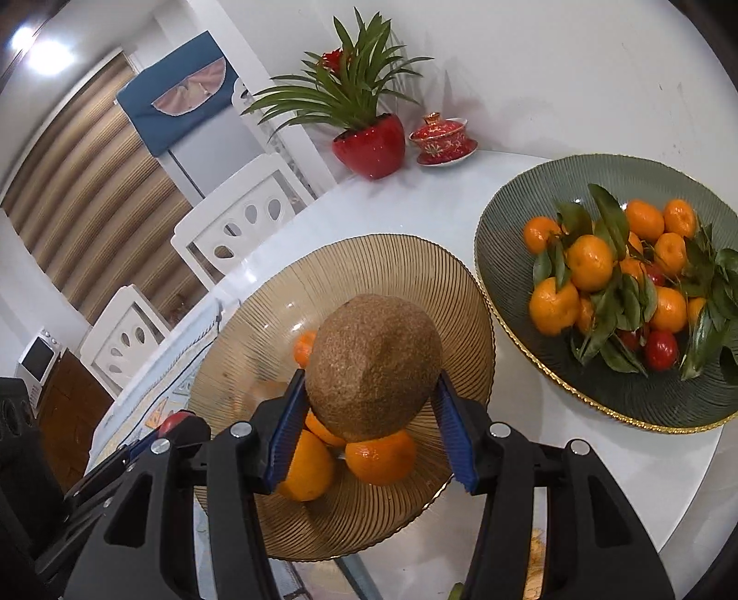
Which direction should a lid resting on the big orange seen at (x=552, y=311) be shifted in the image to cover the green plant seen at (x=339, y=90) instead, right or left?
Left.

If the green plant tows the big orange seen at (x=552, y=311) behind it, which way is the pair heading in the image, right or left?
Left.

